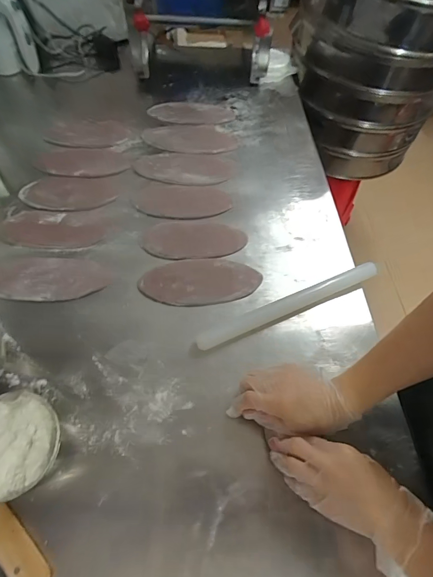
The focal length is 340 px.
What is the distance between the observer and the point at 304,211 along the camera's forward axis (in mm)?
665

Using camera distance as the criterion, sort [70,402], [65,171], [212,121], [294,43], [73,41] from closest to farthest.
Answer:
[70,402] < [65,171] < [212,121] < [73,41] < [294,43]

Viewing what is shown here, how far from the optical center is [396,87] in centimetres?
96.0

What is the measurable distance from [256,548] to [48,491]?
24.7 centimetres

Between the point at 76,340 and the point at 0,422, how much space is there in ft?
0.45

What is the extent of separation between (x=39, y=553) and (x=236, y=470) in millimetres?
227

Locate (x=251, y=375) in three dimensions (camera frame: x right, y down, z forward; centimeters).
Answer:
(4.5, 11.4, 44.6)

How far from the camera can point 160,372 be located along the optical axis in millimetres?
479

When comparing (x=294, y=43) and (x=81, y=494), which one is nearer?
(x=81, y=494)

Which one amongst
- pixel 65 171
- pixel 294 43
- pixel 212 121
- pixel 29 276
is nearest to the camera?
pixel 29 276

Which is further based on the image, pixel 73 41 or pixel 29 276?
pixel 73 41

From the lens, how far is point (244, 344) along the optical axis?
503mm

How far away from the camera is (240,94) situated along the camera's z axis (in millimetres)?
885

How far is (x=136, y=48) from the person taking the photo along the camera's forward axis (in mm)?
807

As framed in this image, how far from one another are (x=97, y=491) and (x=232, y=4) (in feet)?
3.50

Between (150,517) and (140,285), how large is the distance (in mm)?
316

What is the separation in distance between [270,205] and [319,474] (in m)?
0.47

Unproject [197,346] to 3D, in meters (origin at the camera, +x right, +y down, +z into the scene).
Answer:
(-0.028, 0.084, 0.500)

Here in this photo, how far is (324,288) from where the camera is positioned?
54.8cm

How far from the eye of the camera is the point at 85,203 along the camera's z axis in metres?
0.64

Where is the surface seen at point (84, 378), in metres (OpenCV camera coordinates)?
(-0.182, 0.124, 0.470)

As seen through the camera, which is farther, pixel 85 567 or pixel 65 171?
pixel 65 171

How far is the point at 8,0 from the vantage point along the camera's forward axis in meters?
0.72
